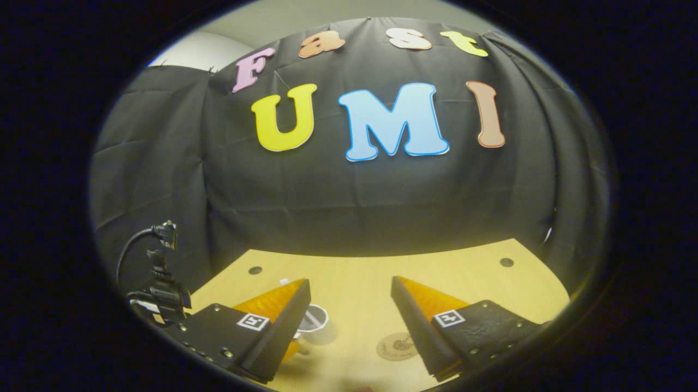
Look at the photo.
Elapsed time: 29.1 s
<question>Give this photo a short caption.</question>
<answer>Gripper above a wooden table</answer>
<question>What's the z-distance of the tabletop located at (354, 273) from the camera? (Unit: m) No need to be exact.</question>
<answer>0.50</answer>
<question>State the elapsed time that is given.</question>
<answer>The elapsed time is 29.1 s.</answer>
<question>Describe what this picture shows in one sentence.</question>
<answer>A fisheye view shows two black and orange gripper fingers over a light wooden table, with colorful letters reading "Fast UMI" on a black curtain behind it.</answer>
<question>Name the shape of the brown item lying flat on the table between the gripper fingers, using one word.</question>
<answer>Round</answer>
